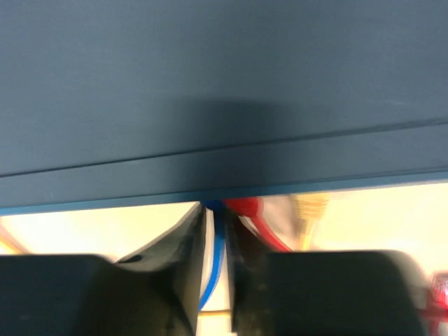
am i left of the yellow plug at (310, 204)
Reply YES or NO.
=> YES.
